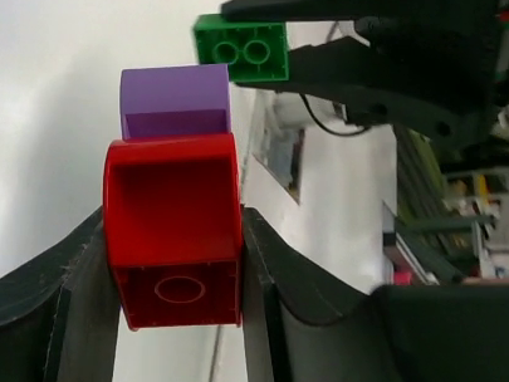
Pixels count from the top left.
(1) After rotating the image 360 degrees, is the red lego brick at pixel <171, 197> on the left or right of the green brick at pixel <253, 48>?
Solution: left
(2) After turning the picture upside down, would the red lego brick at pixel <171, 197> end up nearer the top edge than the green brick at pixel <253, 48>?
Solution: yes
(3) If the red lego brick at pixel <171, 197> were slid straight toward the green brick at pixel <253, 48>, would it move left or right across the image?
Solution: right
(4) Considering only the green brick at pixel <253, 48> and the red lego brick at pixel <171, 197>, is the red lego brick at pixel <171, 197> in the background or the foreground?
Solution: the foreground
